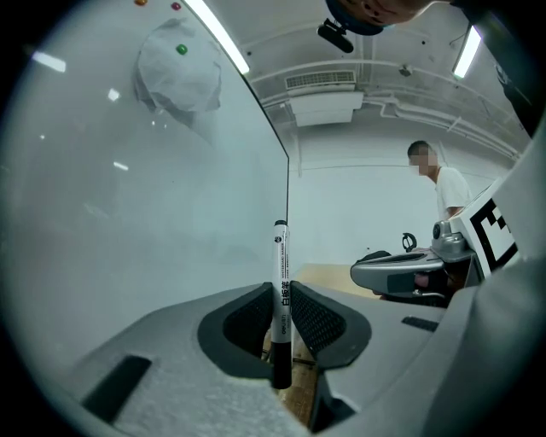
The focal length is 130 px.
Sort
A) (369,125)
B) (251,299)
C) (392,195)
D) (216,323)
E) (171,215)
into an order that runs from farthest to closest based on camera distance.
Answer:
(369,125) > (392,195) > (171,215) > (251,299) > (216,323)

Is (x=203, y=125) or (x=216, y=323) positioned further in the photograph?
(x=203, y=125)

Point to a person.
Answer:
[444,183]

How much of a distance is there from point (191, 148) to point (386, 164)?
231.3 centimetres

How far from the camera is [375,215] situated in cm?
149.2

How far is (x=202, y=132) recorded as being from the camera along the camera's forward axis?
0.831 ft

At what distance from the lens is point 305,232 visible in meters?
1.78

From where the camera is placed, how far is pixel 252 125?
468 millimetres

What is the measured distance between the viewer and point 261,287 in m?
0.10

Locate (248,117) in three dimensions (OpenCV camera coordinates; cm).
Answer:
(-11.0, -40.5, 43.4)

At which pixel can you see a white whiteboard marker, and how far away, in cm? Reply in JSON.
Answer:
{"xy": [281, 282], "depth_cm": 11.2}

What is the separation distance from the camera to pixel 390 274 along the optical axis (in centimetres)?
10.0

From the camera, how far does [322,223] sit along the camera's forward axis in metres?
1.72

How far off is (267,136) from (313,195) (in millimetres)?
1357

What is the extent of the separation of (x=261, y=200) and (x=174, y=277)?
419 millimetres

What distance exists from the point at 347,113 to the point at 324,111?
0.34 meters

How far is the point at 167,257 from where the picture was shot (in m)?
0.19

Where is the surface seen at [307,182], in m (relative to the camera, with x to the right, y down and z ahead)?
(0.473, -0.546, 1.879)

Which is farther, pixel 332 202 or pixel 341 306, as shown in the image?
pixel 332 202
